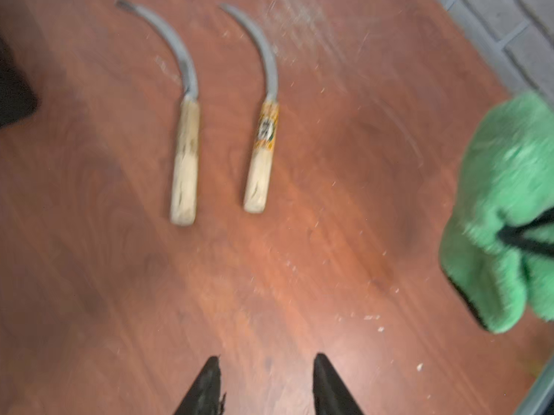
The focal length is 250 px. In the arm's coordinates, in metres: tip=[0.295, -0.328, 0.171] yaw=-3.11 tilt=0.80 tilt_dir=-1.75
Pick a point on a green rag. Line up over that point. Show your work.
Green rag: pixel (531, 160)
Spot straight below the gripper: (234, 328)
Gap right in the picture ≈ 0.166 m
Gap up in the picture ≈ 0.100 m
Picture right, in the arm's axes = (cos(yaw), sin(yaw)) = (cos(-3.11), sin(-3.11)) = (-1.000, -0.032)
Picture up, in the arm's axes = (-sin(yaw), cos(yaw)) = (0.032, -1.000)
Move = gap right · picture right + gap up · picture up = 0.166 · (-1.000, -0.032) + 0.100 · (0.032, -1.000) = (-0.163, -0.105) m
New position = tip + move = (0.295, -0.328) + (-0.163, -0.105) = (0.132, -0.433) m
Distance to move = √((-0.163)² + (-0.105)²) = 0.194 m
Lined up already (within 0.02 m)? 0.194 ≥ 0.02, so no
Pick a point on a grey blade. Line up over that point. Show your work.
Grey blade: pixel (156, 21)
Spot straight below the gripper: (234, 328)
Gap right in the picture ≈ -0.112 m
Gap up in the picture ≈ 0.342 m
Picture right, in the arm's axes = (cos(yaw), sin(yaw)) = (cos(-3.11), sin(-3.11)) = (-1.000, -0.032)
Picture up, in the arm's axes = (-sin(yaw), cos(yaw)) = (0.032, -1.000)
Move = gap right · picture right + gap up · picture up = -0.112 · (-1.000, -0.032) + 0.342 · (0.032, -1.000) = (0.123, -0.338) m
New position = tip + move = (0.295, -0.328) + (0.123, -0.338) = (0.418, -0.666) m
Distance to move = √(0.123² + (-0.338)²) = 0.360 m
Lined up already (within 0.02 m)? 0.360 ≥ 0.02, so no
